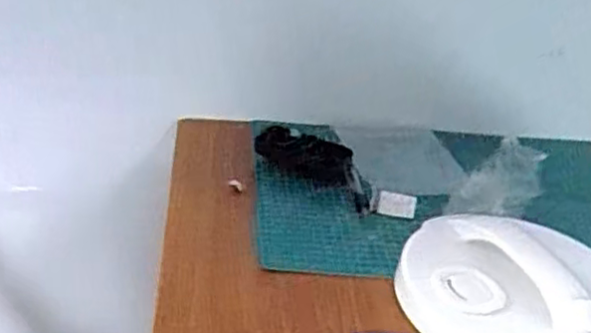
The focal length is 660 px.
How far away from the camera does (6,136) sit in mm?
797

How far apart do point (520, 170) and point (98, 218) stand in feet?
1.731

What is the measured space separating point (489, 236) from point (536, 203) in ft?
0.418

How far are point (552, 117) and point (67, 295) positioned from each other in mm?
750

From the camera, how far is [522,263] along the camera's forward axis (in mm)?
603

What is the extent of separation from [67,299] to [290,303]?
21.05 inches

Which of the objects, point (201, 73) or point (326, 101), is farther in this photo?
point (326, 101)

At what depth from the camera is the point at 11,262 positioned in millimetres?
948

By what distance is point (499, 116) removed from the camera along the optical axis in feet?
3.143

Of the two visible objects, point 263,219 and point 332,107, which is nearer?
point 263,219

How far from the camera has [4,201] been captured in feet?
2.906

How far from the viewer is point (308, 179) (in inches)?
29.63

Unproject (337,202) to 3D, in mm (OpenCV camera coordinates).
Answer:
(44, 40, 722)

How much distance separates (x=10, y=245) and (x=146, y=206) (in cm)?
24.4

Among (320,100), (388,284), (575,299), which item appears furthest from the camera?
(320,100)

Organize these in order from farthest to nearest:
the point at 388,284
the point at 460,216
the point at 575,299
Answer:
the point at 460,216 → the point at 388,284 → the point at 575,299

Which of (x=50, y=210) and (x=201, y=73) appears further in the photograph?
(x=50, y=210)

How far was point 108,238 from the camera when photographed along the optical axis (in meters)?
0.907

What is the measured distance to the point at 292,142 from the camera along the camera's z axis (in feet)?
2.598

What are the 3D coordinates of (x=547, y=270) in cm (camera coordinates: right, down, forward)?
(21.3, 9.1, 59.7)

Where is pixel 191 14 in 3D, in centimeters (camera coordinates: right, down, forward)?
(-8.7, -12.5, 56.0)

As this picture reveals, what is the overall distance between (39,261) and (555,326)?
706 mm

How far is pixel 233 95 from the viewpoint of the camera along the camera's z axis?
0.775 m
